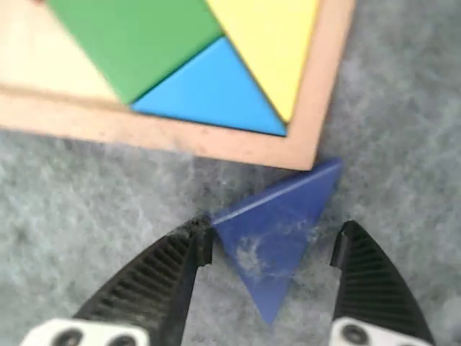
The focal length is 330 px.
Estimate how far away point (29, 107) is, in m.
0.102
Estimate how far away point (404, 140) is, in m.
0.113
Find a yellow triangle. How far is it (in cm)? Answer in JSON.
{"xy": [269, 32], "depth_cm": 9.5}
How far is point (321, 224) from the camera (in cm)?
12.1
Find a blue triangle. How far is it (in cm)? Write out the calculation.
Position in the image: (213, 90)
Opposite edges: (207, 123), (221, 37)
Apparent span = √((221 − 207)² + (123 − 37)²) = 87 px
Physical span ≈ 2.5 cm
Distance from the camera = focal length × physical span / apparent span = 330 × 2.5 / 87 = 9.5 cm
